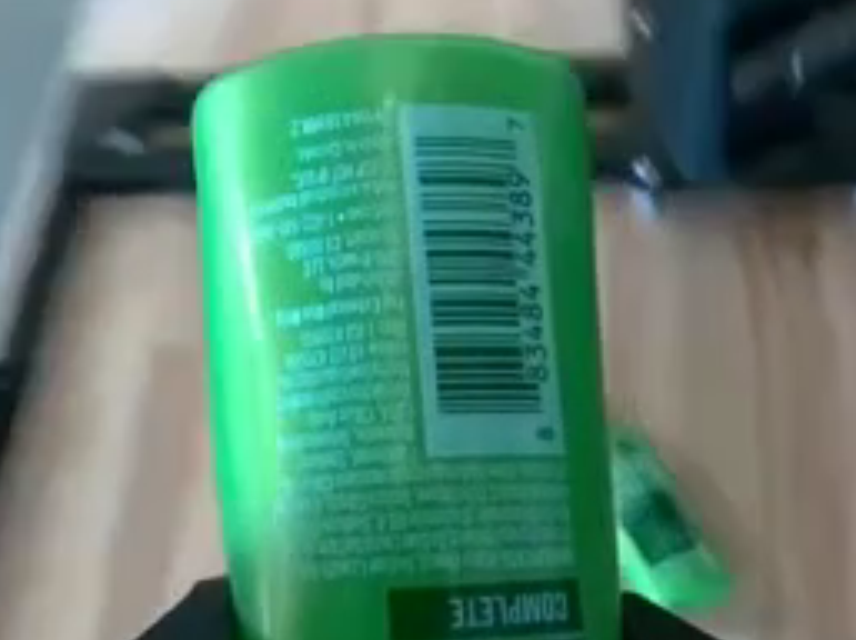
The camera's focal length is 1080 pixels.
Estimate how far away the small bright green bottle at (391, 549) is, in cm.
9.4
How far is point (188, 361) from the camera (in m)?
0.563
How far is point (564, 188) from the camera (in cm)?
9.5
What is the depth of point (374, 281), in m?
0.090
